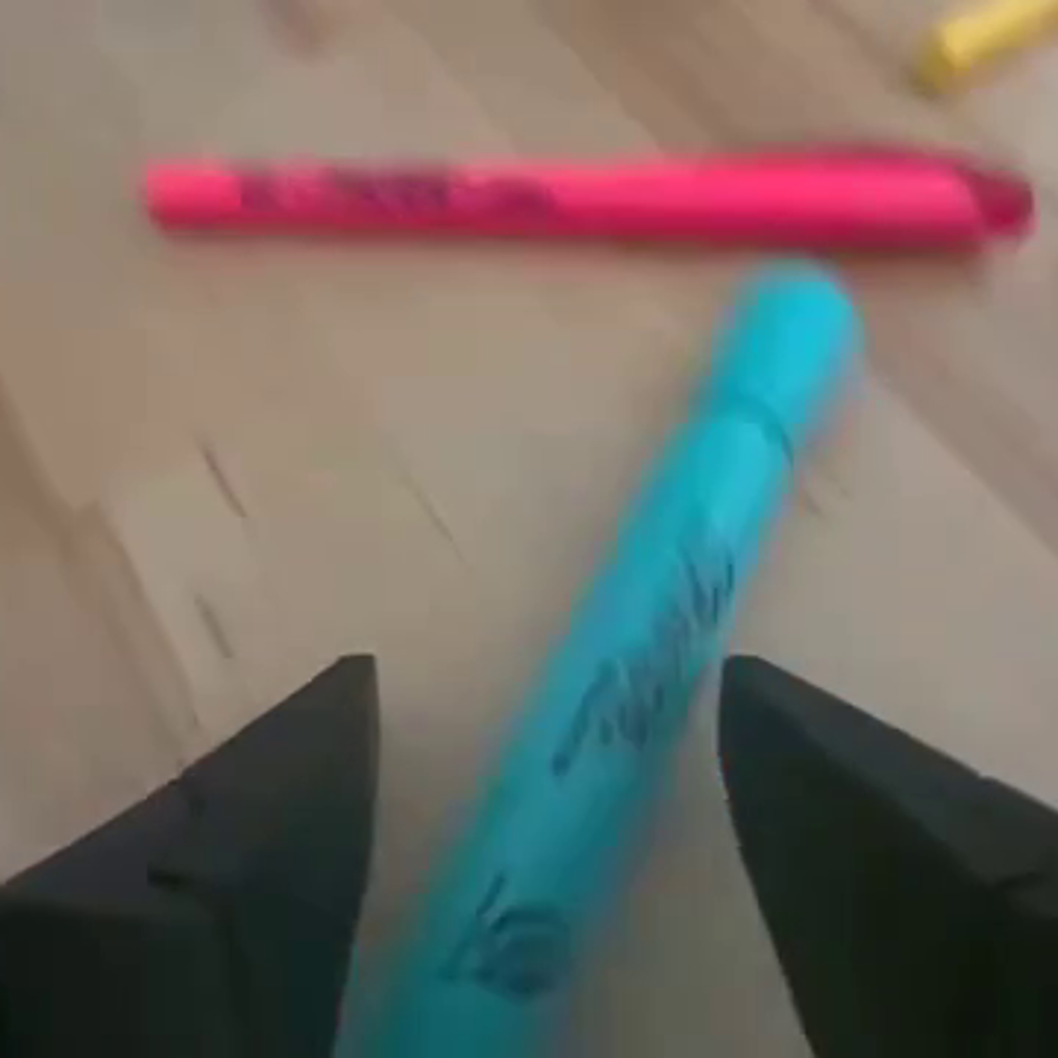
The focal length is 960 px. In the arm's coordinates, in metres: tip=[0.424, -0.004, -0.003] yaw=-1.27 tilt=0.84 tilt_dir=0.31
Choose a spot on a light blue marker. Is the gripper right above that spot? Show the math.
Light blue marker: at (668, 601)
Going straight down, the gripper lands at: (560, 695)
Gap right in the picture ≈ 0.012 m
Gap up in the picture ≈ 0.010 m
Picture right, in the arm's axes = (cos(yaw), sin(yaw)) = (cos(-1.27), sin(-1.27)) = (0.296, -0.955)
Picture up, in the arm's axes = (-sin(yaw), cos(yaw)) = (0.955, 0.296)
Move = gap right × picture right + gap up × picture up = 0.012 × (0.296, -0.955) + 0.010 × (0.955, 0.296) = (0.013, -0.009) m
New position = tip + move = (0.424, -0.004) + (0.013, -0.009) = (0.437, -0.013) m
Length of the move = √(0.013² + (-0.009)²) = 0.016 m
Lined up (within 0.02 m)? 0.016 < 0.02, so yes
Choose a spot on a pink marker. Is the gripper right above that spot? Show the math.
Pink marker: at (562, 201)
Going straight down, the gripper lands at: (560, 695)
Gap right in the picture ≈ 0.004 m
Gap up in the picture ≈ 0.078 m
Picture right, in the arm's axes = (cos(yaw), sin(yaw)) = (cos(-1.27), sin(-1.27)) = (0.296, -0.955)
Picture up, in the arm's axes = (-sin(yaw), cos(yaw)) = (0.955, 0.296)
Move = gap right × picture right + gap up × picture up = 0.004 × (0.296, -0.955) + 0.078 × (0.955, 0.296) = (0.076, 0.019) m
New position = tip + move = (0.424, -0.004) + (0.076, 0.019) = (0.500, 0.015) m
Length of the move = √(0.076² + 0.019²) = 0.078 m
Lined up (within 0.02 m)? 0.078 ≥ 0.02, so no
